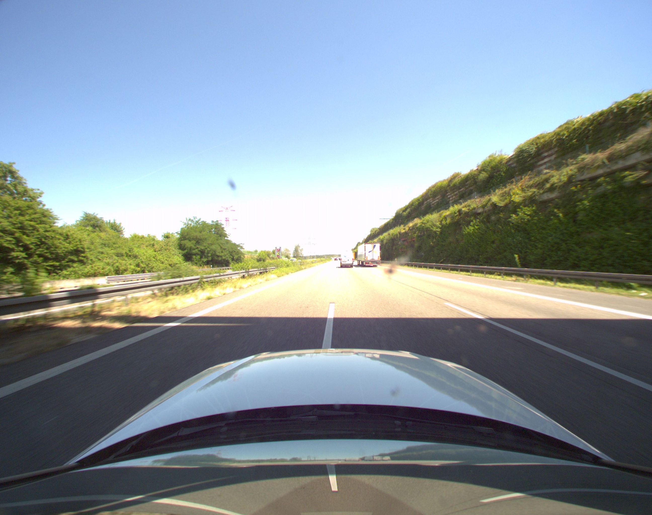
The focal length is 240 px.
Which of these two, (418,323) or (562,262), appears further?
(562,262)

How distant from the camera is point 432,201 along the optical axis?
179 feet

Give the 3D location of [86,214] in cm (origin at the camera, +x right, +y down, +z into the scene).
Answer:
(-3898, -663, 3896)

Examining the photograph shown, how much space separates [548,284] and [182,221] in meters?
58.7

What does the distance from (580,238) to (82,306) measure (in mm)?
22564

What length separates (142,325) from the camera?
5.85 m

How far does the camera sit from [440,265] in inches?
1021

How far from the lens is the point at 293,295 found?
33.3 ft

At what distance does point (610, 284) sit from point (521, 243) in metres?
7.21

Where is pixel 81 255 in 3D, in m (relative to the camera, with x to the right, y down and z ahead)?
(-28.95, -0.10, 28.34)

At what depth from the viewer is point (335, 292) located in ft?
34.7

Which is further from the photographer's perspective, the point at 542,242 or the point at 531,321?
the point at 542,242

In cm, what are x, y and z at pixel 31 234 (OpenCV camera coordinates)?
(-2871, -202, 2342)

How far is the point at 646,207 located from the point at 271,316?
17743mm

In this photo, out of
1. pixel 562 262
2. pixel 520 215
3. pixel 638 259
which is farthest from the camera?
pixel 520 215

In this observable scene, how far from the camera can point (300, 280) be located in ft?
55.9

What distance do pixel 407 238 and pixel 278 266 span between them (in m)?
33.2

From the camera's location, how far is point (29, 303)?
17.4 feet

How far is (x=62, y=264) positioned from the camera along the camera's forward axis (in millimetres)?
25739

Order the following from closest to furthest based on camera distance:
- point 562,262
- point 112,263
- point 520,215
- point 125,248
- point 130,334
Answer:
point 130,334 → point 562,262 → point 520,215 → point 112,263 → point 125,248

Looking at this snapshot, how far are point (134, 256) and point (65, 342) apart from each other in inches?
1592

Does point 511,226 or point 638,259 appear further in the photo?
point 511,226

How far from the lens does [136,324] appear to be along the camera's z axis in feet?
19.2
